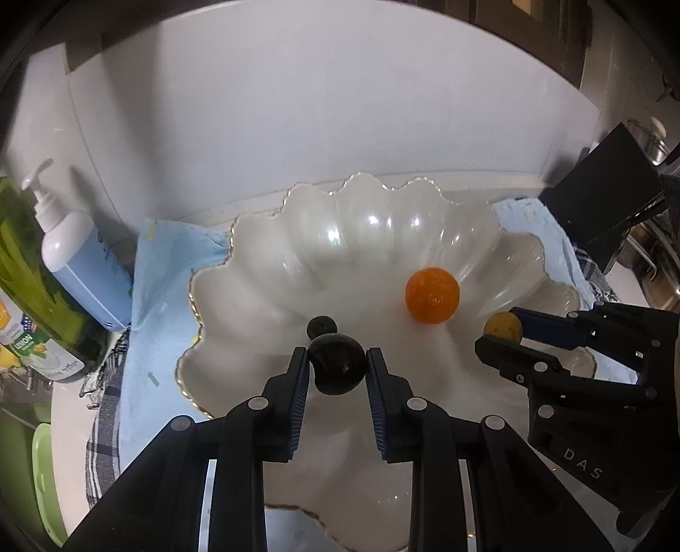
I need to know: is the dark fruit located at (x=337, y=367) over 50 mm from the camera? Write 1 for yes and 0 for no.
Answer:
1
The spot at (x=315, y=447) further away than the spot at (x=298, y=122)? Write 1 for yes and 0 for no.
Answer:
0
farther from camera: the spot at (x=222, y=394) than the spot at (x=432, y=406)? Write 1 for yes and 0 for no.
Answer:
1
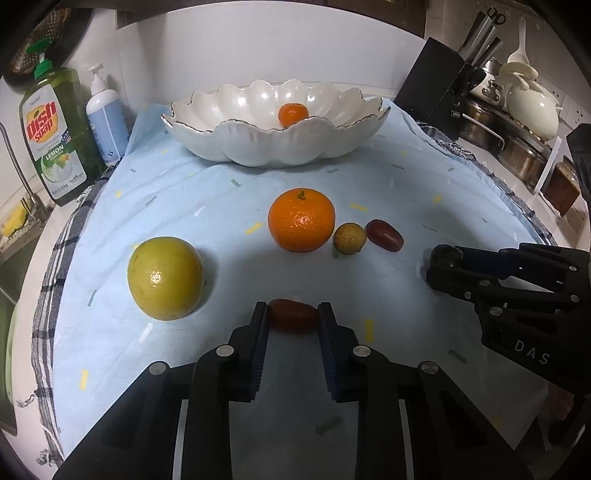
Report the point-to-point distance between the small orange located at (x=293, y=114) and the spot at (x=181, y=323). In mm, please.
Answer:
Approximately 294 mm
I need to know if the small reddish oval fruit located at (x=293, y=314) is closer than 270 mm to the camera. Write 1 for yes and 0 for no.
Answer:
1
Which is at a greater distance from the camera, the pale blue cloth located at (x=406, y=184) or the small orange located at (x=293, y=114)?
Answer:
The small orange
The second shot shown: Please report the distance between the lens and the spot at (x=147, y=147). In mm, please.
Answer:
Approximately 287 mm
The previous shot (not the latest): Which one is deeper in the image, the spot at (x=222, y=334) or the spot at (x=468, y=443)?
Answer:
The spot at (x=222, y=334)
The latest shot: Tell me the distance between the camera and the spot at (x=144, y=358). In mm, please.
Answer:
Approximately 103 mm
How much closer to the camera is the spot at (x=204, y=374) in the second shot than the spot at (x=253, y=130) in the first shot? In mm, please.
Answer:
116 mm
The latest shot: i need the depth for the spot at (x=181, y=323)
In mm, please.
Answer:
Approximately 121 mm
